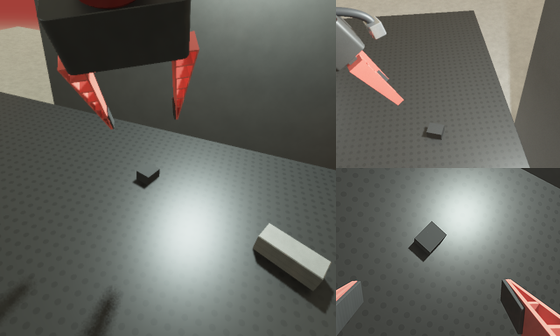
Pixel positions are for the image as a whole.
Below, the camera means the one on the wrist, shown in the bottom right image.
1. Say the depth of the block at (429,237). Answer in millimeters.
284 mm
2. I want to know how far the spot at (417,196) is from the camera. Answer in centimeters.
31.4 cm
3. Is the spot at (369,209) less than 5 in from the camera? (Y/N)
N
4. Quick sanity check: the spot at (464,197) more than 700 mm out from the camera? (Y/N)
N
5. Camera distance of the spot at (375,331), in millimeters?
264 mm
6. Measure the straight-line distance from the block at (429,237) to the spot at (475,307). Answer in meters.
0.126 m
